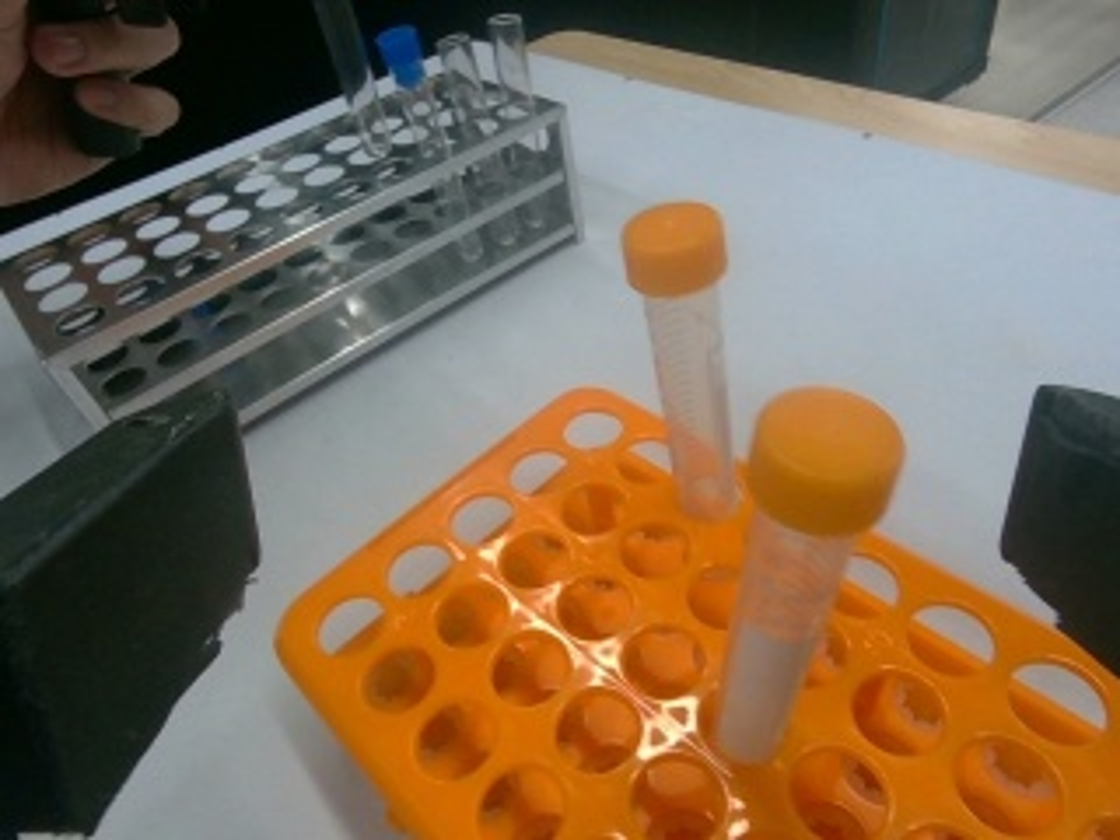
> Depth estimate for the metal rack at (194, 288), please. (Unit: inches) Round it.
About 11 in.
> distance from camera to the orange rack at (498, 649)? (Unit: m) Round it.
About 0.18 m.
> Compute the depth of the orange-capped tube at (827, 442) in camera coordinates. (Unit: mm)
About 104 mm.
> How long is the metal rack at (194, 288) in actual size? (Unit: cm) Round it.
About 24 cm.
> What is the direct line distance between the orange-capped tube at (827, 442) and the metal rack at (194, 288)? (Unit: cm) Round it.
About 26 cm.
